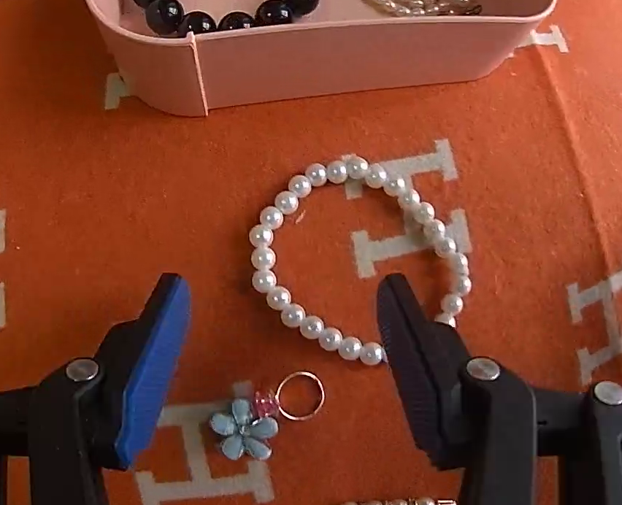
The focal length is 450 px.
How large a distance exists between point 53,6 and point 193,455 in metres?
0.19

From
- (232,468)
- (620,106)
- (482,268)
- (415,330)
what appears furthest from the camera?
(620,106)

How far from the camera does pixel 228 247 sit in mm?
151

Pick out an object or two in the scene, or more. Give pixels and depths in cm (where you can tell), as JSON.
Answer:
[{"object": "pink box", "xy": [347, 68], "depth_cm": 14.3}, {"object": "white pearl bracelet", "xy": [361, 257]}, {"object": "ring", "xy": [256, 422]}]

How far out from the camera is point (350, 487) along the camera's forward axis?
14.5cm

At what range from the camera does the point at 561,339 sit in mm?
163

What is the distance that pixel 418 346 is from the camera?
0.293 feet

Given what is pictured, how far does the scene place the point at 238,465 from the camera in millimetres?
142

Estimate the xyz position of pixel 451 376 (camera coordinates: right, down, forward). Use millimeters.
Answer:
(27, 25, 82)

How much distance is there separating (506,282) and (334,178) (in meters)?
0.08

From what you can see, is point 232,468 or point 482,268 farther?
point 482,268

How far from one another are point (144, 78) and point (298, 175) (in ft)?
0.20

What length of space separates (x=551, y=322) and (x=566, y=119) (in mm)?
92

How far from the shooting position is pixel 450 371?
0.08 metres

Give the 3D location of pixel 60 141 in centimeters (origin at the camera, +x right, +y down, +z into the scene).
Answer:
(-9.5, -3.9, 14.7)

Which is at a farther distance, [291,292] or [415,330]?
[291,292]

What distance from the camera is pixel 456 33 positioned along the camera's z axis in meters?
0.13

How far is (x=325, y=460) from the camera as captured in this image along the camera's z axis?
0.15 metres
